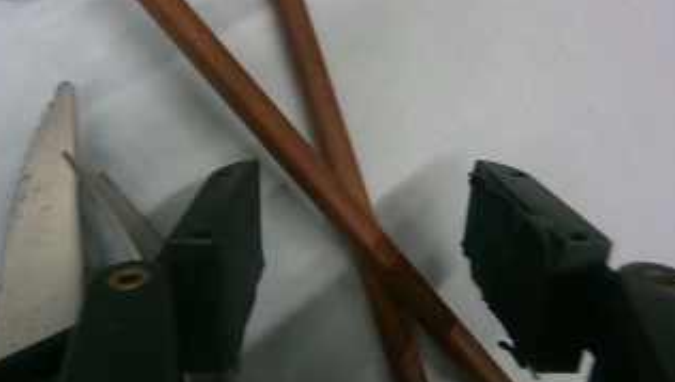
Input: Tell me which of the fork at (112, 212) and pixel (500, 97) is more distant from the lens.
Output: Pixel (500, 97).
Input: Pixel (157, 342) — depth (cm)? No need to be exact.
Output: 5 centimeters.
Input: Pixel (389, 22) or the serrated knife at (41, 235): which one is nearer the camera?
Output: The serrated knife at (41, 235).
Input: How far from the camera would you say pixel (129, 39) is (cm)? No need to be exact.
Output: 11 centimeters.
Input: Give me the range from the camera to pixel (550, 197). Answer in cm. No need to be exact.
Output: 8 centimeters.
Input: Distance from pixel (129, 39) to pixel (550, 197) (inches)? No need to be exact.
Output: 4 inches.
